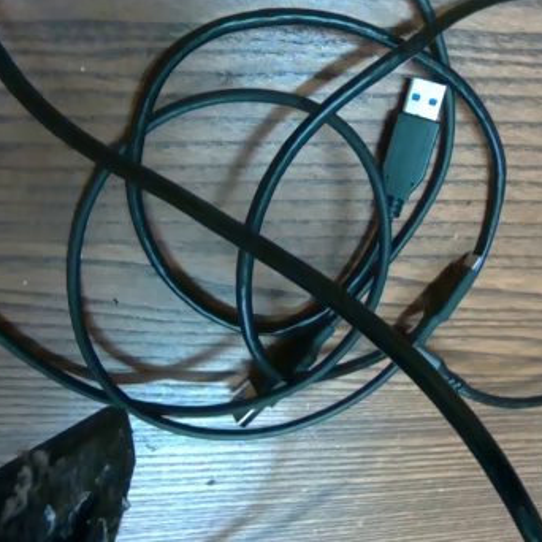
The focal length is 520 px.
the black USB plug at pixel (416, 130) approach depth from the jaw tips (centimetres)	10.7
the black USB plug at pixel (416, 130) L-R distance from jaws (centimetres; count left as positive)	-2.4
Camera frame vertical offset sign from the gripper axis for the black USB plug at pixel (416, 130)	up
